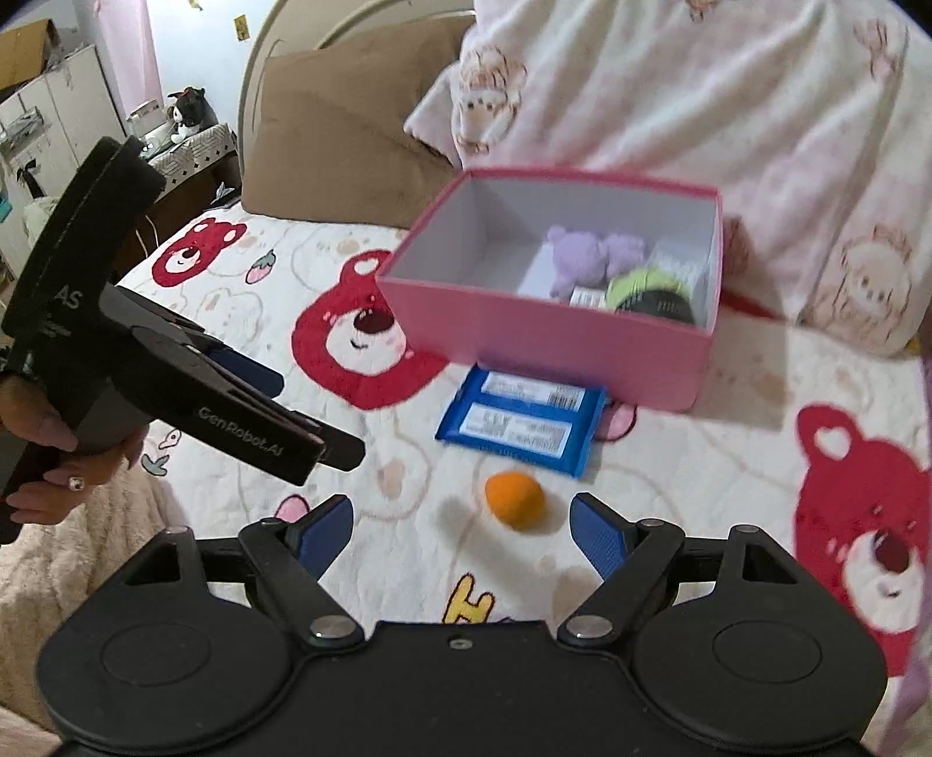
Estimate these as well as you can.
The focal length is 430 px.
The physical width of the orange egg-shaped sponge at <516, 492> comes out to 4.6 centimetres.
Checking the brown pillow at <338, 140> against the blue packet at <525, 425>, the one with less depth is the blue packet.
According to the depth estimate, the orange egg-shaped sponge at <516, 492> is 29.1 centimetres from the camera.
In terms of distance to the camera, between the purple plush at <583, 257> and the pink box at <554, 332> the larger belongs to the purple plush.
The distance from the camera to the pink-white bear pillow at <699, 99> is 29.1 centimetres.
